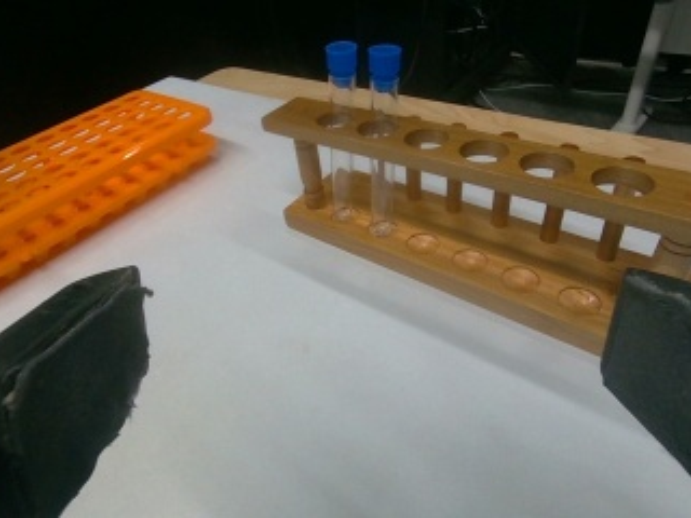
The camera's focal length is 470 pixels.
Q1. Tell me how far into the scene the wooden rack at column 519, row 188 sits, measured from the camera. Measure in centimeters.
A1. It's 20.8 cm away.

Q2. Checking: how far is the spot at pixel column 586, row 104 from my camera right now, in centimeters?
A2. Estimated at 173.2 cm.

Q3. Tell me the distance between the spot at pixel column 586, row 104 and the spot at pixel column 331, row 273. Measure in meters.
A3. Just about 1.777 m.

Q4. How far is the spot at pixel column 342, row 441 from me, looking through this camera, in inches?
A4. The depth is 8.4 in.

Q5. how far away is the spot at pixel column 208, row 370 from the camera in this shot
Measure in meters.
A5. Maybe 0.253 m.

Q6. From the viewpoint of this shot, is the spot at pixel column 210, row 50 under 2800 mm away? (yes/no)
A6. yes

